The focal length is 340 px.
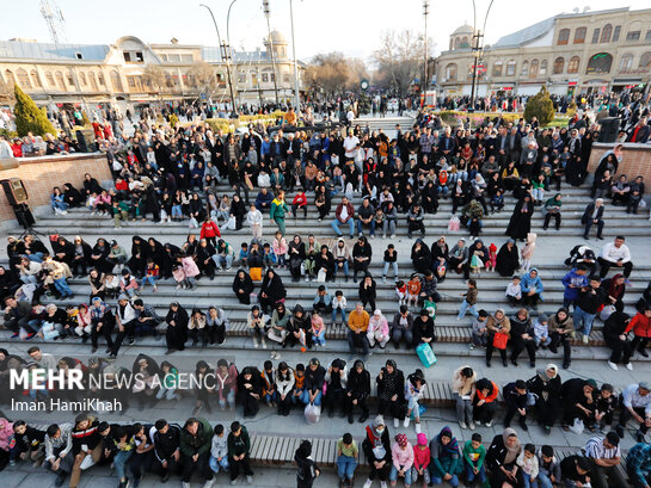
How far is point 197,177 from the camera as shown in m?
13.8

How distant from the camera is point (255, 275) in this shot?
9480 millimetres

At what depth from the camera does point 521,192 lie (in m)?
11.5

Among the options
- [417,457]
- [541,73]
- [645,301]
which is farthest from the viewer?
[541,73]

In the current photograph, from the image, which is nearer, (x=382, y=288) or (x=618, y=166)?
(x=382, y=288)

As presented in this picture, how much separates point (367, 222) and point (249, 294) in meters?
4.31

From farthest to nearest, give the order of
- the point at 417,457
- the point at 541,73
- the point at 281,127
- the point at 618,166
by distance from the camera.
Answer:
1. the point at 541,73
2. the point at 281,127
3. the point at 618,166
4. the point at 417,457

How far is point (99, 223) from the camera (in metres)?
13.3

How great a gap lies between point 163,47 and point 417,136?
193ft

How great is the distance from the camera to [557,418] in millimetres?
6092

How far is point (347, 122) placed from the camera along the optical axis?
65.4 feet

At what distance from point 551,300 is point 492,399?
376 cm

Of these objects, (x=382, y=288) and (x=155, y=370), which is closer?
(x=155, y=370)

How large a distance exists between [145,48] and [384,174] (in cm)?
5726

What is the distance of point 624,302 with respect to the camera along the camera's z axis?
8180mm

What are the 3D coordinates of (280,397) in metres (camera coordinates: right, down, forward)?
(-0.86, 2.95, 6.64)

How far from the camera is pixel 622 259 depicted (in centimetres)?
820

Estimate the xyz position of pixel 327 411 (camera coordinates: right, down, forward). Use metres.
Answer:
(0.06, 3.25, 6.70)

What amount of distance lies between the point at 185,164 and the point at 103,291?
6103 mm

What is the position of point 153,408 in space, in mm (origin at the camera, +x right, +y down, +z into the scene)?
(-3446, 3317, 7084)

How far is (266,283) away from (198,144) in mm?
8241

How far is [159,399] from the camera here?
7151 millimetres

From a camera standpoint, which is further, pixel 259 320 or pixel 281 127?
pixel 281 127
